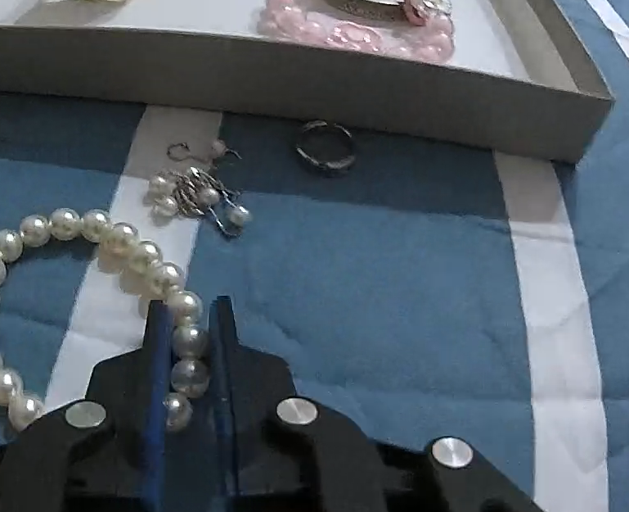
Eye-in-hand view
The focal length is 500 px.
Seen from the camera, the grey tray @ (216, 84) lies at a depth of 154 millimetres.
From where the picture was taken, pixel (496, 182) is about 170 millimetres away.
The real-world distance between the grey tray @ (216, 84) and pixel (496, 182) is approximately 102 millimetres.
Along the optical axis, pixel (460, 168) is offset behind pixel (114, 234) by 39 millimetres.
Seen from the camera, pixel (303, 323) lies at a depth of 131 millimetres.
The straight-line distance between pixel (388, 292) and pixel (303, 323) is 26 millimetres.
